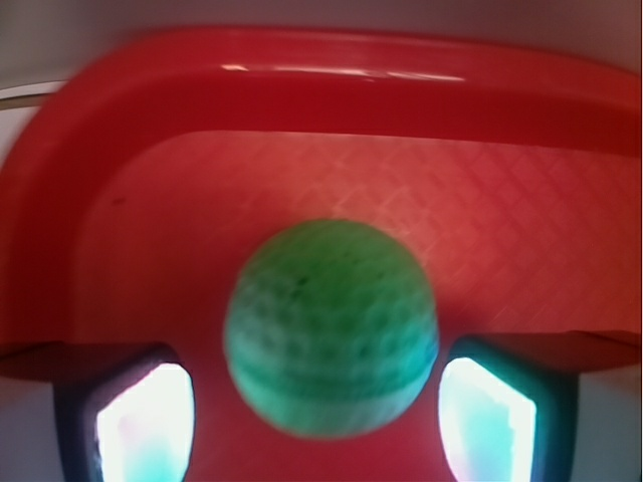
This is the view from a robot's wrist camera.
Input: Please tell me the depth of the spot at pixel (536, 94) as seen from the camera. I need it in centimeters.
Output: 7.8
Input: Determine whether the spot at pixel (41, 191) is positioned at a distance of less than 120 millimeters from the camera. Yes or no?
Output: yes
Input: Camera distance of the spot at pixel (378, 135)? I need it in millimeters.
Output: 91
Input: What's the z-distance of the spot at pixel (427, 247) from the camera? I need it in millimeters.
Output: 92
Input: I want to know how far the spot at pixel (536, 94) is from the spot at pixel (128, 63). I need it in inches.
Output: 3.9
